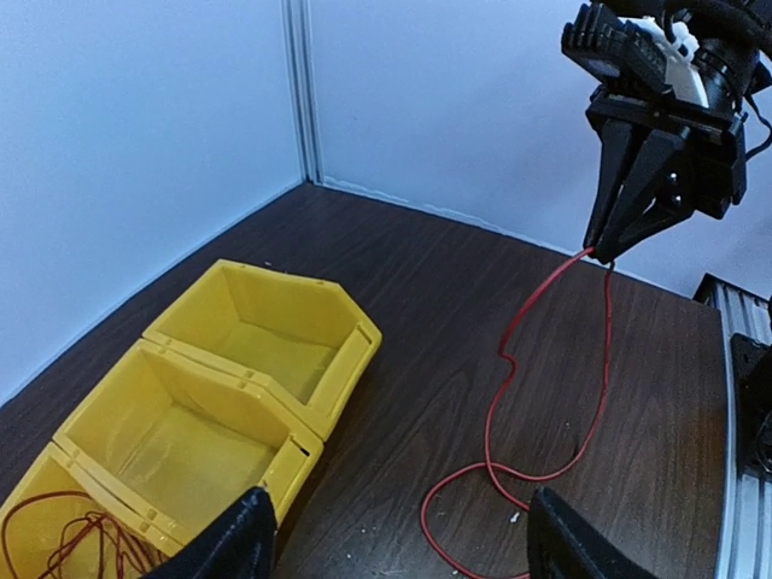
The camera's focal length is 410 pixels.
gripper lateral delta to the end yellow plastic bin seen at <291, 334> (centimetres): 11.2 left
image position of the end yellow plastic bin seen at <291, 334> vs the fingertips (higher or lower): higher
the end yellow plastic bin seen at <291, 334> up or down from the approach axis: down
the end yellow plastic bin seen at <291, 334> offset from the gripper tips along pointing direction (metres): 0.294
